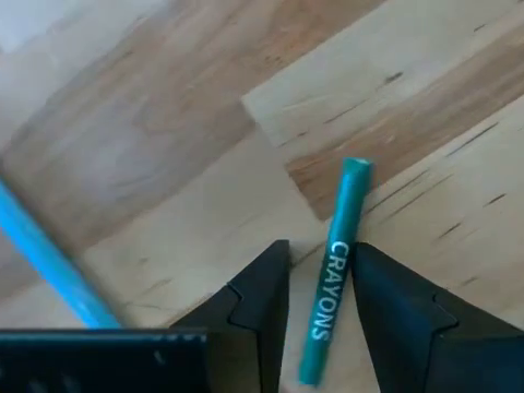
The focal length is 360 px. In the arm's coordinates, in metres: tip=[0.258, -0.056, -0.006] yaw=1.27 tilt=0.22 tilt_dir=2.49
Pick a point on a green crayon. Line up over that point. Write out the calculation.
Green crayon: pixel (340, 218)
Where the gripper would land: (325, 261)
Gap right in the image ≈ 0.003 m
Gap up in the image ≈ 0.014 m
Image right, in the arm's axes = (cos(yaw), sin(yaw)) = (cos(1.27), sin(1.27)) = (0.296, 0.955)
Image up, in the arm's axes = (-sin(yaw), cos(yaw)) = (-0.955, 0.296)
Move = gap right · image right + gap up · image up = 0.003 · (0.296, 0.955) + 0.014 · (-0.955, 0.296) = (-0.012, 0.007) m
New position = tip + move = (0.258, -0.056) + (-0.012, 0.007) = (0.246, -0.049) m
Length of the move = √((-0.012)² + 0.007²) = 0.014 m
Lined up to begin with (within 0.02 m)? 0.014 < 0.02, so yes
